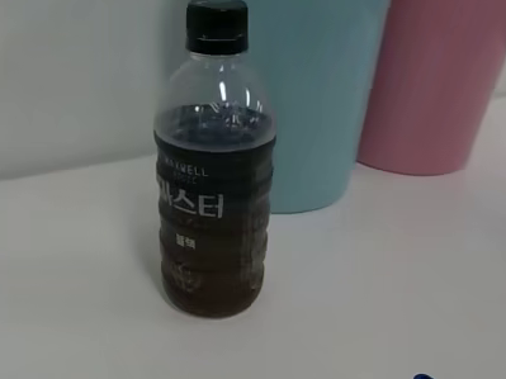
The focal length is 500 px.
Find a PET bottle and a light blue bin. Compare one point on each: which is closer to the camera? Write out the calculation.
PET bottle: pixel (211, 178), depth ≈ 26.2 cm
Light blue bin: pixel (292, 41), depth ≈ 35.4 cm
Compare the depths: 26.2 < 35.4
Answer: PET bottle
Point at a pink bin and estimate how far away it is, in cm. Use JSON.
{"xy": [452, 36], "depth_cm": 43.3}
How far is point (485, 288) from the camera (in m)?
0.36
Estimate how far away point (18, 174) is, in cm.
48.6
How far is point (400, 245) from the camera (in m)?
0.41
